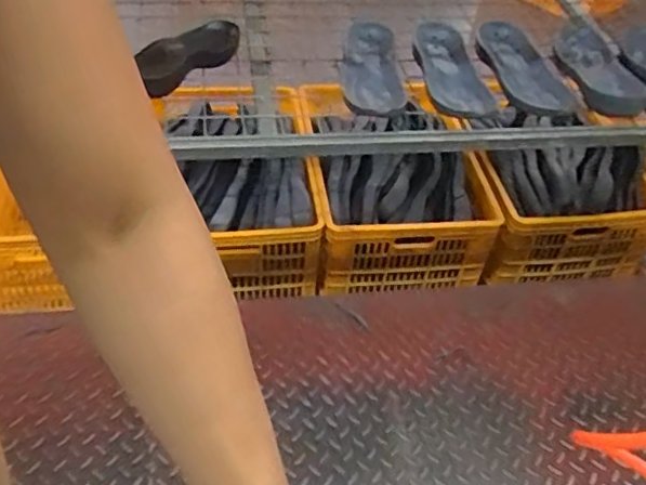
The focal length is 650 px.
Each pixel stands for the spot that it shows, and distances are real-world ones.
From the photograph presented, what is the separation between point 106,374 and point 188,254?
0.93 m

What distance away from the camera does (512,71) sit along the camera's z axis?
1.29 metres

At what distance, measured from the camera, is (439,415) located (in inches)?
45.62

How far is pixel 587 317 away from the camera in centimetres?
134.7

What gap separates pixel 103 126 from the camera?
0.28m

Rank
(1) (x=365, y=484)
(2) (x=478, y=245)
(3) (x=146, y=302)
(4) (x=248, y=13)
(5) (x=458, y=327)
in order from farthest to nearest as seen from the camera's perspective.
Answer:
(2) (x=478, y=245) → (4) (x=248, y=13) → (5) (x=458, y=327) → (1) (x=365, y=484) → (3) (x=146, y=302)

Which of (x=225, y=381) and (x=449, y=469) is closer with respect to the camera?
(x=225, y=381)

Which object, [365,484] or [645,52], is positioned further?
[645,52]

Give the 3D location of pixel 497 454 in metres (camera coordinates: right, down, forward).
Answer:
(0.295, 0.358, 1.105)

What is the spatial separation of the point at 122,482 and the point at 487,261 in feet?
3.57

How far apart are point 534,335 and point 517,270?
527mm

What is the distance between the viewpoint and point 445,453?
43.63 inches

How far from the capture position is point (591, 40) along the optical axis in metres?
1.40

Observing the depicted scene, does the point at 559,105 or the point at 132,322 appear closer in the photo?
the point at 132,322

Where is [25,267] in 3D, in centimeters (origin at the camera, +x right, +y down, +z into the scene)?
(-72.5, 6.2, 159.2)

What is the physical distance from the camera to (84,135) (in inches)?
10.85

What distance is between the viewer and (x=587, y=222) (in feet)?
5.50

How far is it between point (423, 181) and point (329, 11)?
489 mm

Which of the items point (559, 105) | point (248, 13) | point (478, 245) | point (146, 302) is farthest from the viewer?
point (478, 245)

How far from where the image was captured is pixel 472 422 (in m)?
1.14

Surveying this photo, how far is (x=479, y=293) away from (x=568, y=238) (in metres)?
0.45

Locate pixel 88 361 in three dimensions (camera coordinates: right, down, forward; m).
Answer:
(-0.435, 0.219, 1.210)

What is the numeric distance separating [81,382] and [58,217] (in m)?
0.96
